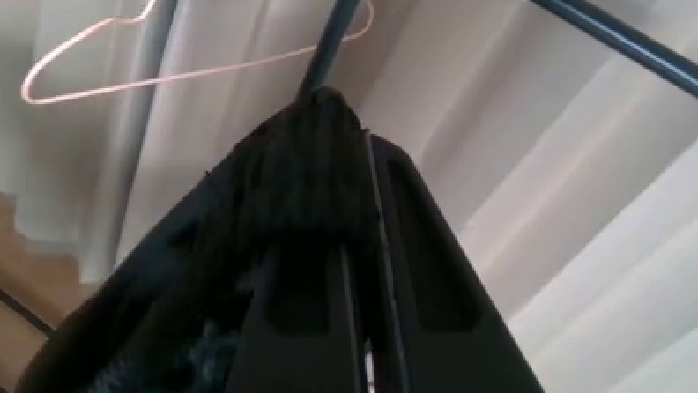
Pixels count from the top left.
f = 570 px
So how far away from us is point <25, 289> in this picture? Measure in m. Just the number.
1.331
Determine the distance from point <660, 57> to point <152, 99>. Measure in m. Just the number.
0.820
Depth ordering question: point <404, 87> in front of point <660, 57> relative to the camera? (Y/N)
N
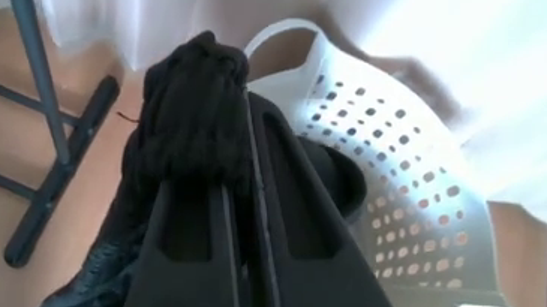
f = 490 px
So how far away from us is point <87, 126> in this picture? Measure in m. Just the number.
0.892
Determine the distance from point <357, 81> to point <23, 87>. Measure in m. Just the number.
0.648
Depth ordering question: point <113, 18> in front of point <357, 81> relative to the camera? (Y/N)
N
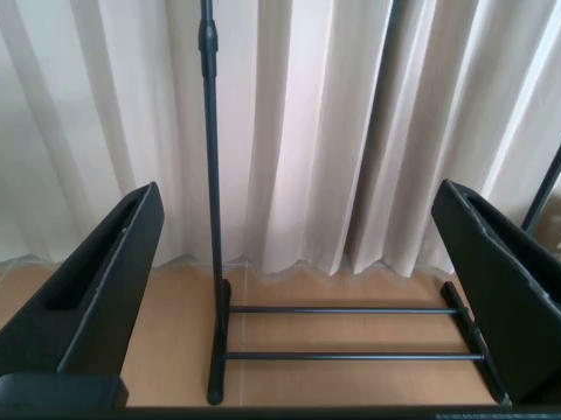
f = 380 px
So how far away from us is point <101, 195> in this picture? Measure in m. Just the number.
1.145
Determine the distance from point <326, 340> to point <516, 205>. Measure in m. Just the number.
0.742
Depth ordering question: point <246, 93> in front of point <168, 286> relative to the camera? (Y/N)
Y
